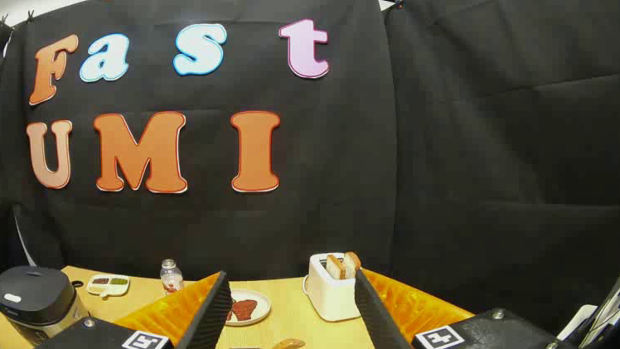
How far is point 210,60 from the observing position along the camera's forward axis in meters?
0.796

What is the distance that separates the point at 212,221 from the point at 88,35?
3.279 ft

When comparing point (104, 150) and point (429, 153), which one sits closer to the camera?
point (104, 150)

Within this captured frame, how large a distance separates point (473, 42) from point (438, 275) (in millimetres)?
951

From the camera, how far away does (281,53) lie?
2.858ft

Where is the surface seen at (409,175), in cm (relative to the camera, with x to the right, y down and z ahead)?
(39.0, 0.8, 98.7)

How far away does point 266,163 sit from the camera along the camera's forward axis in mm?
885

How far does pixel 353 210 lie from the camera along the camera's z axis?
0.984m

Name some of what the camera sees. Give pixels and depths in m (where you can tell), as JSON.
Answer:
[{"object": "divided dish", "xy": [108, 284], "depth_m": 0.669}, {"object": "rice cooker", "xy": [35, 299]}, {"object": "small bottle", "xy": [171, 276], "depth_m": 0.614}, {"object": "white toaster", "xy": [333, 288], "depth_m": 0.591}]

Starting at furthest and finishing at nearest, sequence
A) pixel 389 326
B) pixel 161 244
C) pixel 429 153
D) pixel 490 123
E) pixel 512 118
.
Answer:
1. pixel 429 153
2. pixel 161 244
3. pixel 490 123
4. pixel 512 118
5. pixel 389 326

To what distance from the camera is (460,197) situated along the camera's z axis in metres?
0.794

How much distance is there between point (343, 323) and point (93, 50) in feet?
4.392

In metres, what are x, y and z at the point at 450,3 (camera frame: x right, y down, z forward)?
(0.582, -0.743, 0.732)

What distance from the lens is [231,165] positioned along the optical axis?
2.804ft

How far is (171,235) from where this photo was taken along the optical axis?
2.664 ft

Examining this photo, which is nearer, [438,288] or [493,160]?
[493,160]

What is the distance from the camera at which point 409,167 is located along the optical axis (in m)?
0.987

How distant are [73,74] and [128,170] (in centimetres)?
52.1
